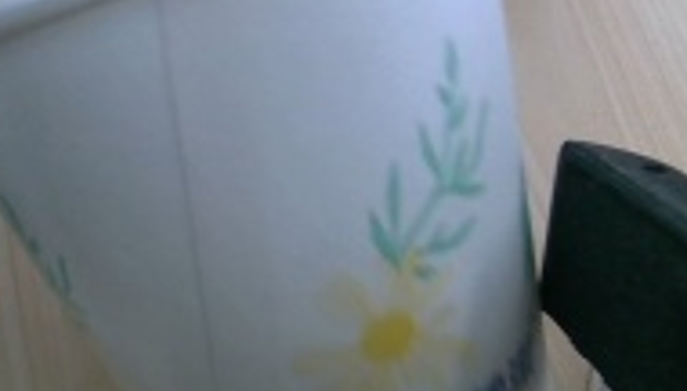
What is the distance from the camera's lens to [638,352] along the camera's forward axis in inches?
3.60

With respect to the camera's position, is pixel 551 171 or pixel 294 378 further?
pixel 551 171

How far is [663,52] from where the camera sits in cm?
27.2

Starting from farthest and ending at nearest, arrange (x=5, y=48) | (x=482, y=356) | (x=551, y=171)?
(x=551, y=171) > (x=482, y=356) > (x=5, y=48)

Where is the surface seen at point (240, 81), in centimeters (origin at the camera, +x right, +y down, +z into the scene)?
(-0.8, -0.9, 6.3)

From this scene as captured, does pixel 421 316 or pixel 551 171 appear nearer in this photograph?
pixel 421 316

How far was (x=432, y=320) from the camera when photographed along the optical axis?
8.1 centimetres

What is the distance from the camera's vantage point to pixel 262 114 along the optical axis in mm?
65

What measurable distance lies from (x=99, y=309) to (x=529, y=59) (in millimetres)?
189

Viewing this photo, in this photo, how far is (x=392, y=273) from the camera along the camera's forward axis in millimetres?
76

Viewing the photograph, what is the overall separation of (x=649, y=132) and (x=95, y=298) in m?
0.207

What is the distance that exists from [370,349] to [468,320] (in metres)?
0.011

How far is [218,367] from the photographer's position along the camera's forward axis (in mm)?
77

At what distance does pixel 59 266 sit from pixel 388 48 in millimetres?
43

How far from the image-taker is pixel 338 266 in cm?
7.3

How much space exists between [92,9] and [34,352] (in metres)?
0.113

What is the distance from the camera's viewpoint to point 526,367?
94mm

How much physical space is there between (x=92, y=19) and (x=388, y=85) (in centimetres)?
2.6

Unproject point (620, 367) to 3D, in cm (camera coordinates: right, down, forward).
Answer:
(2.9, 1.8, 9.4)

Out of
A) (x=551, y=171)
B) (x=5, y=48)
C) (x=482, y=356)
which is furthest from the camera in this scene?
(x=551, y=171)

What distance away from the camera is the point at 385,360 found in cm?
8.0

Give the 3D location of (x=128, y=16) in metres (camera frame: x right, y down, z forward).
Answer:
(-0.017, -0.014, 0.059)

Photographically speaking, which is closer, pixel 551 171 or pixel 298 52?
pixel 298 52
